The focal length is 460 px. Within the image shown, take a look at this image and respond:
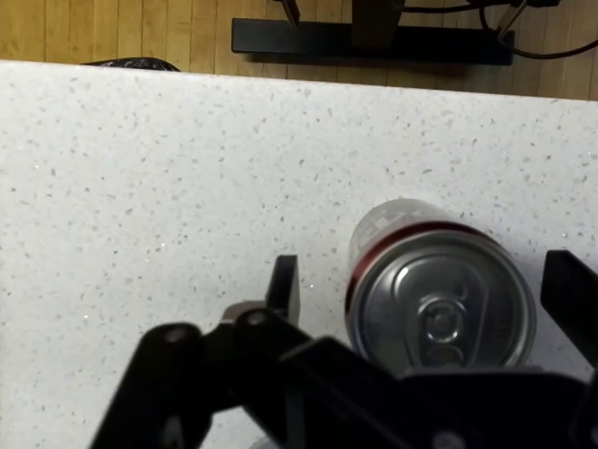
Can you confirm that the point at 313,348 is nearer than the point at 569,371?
Yes

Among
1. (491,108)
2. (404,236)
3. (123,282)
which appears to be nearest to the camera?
(404,236)

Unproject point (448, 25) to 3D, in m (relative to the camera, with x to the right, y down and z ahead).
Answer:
(0.336, -0.447, 1.005)

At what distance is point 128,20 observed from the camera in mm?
1174

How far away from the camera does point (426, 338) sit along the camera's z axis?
137mm

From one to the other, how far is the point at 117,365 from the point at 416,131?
210 millimetres

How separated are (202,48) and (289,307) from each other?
1.154m

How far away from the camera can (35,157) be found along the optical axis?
0.849ft

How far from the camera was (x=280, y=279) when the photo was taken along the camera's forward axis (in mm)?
139

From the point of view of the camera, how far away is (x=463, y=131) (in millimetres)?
234

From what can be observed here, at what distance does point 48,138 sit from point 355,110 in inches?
6.52

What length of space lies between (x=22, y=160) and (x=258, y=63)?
0.959 metres

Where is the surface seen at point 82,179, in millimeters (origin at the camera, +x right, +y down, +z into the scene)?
(-116, -24, 257)

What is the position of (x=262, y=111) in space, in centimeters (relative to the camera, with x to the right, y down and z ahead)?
(-1.9, -5.9, 24.3)

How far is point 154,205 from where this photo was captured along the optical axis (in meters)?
0.255

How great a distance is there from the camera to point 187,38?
3.812 ft

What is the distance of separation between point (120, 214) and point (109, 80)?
2.78 inches

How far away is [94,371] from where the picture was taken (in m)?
0.268

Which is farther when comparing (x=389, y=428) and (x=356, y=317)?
(x=356, y=317)

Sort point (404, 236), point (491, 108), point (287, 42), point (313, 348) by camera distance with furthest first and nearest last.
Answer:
point (287, 42) > point (491, 108) > point (404, 236) > point (313, 348)

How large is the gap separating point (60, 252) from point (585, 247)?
0.286m

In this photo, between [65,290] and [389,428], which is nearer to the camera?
[389,428]

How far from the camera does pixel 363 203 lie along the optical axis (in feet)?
0.799
